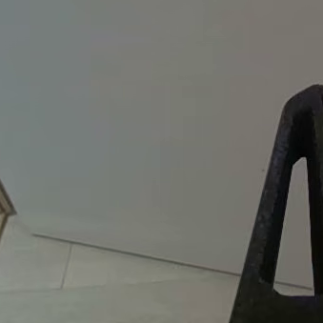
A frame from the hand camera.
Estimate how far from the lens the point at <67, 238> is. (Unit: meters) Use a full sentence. The scene depth at the point at <67, 238> is 1.078 m.
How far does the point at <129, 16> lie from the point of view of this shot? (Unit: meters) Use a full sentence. Measured from the camera, the point at <129, 16> is 0.700 m away.
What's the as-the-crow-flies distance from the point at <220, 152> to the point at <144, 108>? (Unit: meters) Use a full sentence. The straight-line distance between the point at <220, 152> and the point at <144, 108> is 0.110 m.
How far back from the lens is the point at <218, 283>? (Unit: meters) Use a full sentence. From the viewpoint of this photo, the point at <218, 283> is 0.963 m away.
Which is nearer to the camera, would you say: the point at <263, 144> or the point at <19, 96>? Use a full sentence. Of the point at <263, 144> and the point at <19, 96>, the one in front from the camera's view is the point at <263, 144>.
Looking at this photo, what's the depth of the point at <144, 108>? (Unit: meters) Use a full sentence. The scene depth at the point at <144, 108> is 0.793 m.
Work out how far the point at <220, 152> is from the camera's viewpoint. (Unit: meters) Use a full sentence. The point at <220, 152> has a depth from the camera of 0.792 m.
